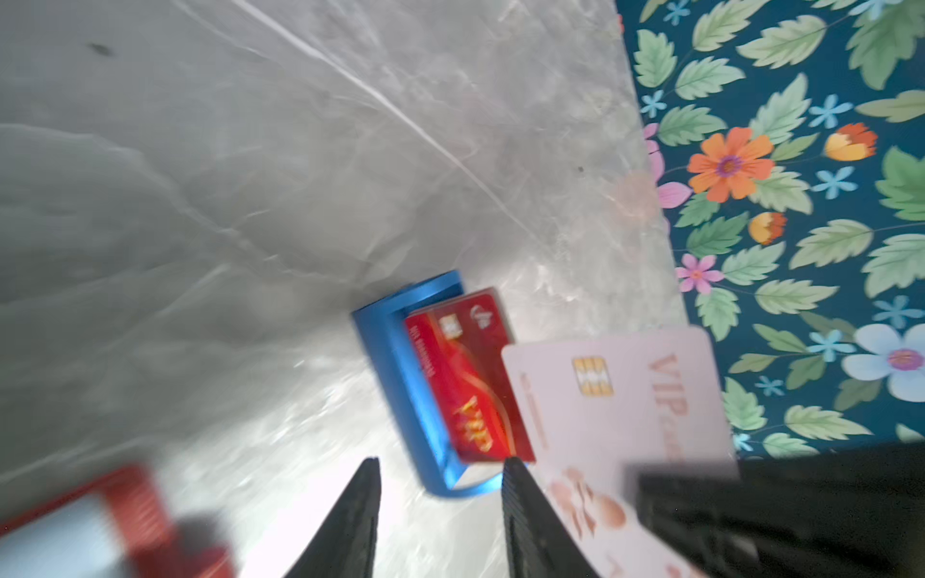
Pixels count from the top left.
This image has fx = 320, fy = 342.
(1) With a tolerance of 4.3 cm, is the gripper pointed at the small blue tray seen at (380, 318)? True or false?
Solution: true
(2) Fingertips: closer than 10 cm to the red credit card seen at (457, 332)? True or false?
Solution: true
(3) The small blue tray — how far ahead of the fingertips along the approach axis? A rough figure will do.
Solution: Approximately 7 cm.
